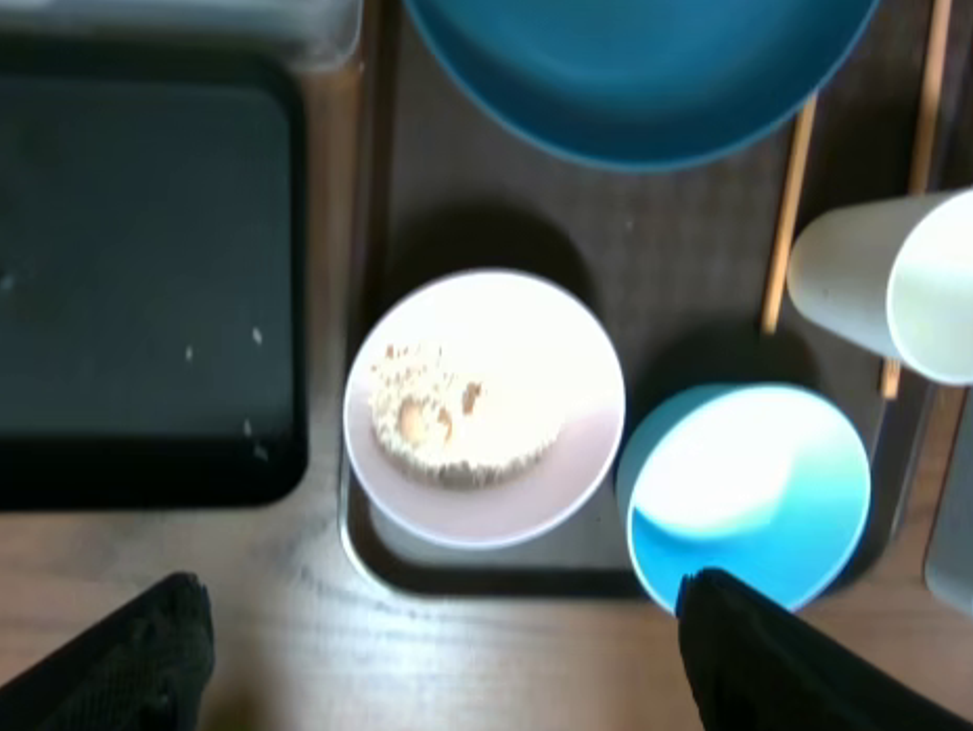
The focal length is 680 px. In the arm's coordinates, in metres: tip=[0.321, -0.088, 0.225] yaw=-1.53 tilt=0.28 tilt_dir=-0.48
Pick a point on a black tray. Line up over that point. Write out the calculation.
Black tray: at (38, 189)
Spot straight below the gripper: (371, 352)
Gap right in the image ≈ -0.138 m
Gap up in the image ≈ 0.066 m
Image right, in the arm's axes = (cos(yaw), sin(yaw)) = (cos(-1.53), sin(-1.53)) = (0.041, -0.999)
Image up, in the arm's axes = (-sin(yaw), cos(yaw)) = (0.999, 0.041)
Move = gap right * image right + gap up * image up = -0.138 * (0.041, -0.999) + 0.066 * (0.999, 0.041) = (0.060, 0.141) m
New position = tip + move = (0.321, -0.088) + (0.060, 0.141) = (0.381, 0.053) m
Length of the move = sqrt(0.060^2 + 0.141^2) = 0.153 m
Lined up to begin with (within 0.02 m)? 0.153 >= 0.02, so no
